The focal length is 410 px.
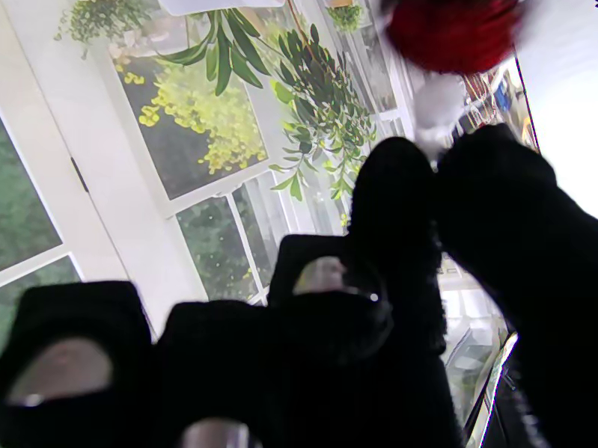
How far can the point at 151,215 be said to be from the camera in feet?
1.557

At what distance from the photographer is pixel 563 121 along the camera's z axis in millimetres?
3145

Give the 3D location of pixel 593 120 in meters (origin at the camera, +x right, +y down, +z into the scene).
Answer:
(2.099, -0.739, 3.082)

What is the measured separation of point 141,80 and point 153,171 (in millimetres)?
107

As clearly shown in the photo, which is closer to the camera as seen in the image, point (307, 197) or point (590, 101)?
point (307, 197)

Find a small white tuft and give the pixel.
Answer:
(438,106)

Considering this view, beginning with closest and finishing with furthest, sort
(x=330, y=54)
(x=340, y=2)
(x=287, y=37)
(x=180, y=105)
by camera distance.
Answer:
(x=180, y=105)
(x=287, y=37)
(x=330, y=54)
(x=340, y=2)

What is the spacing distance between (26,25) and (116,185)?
17.6cm

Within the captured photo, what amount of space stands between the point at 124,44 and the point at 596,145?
356.1 cm

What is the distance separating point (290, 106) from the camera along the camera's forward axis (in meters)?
0.680

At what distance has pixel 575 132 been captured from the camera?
3136 millimetres

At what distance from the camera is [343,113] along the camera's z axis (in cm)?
82.4

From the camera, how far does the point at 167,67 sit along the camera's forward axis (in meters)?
0.493

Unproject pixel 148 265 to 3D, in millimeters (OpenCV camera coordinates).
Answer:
(-179, 50, 471)

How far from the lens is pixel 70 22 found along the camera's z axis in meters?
0.413

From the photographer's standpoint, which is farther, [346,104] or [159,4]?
[346,104]

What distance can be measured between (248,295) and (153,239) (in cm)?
18.1

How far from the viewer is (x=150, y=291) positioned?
0.470 meters
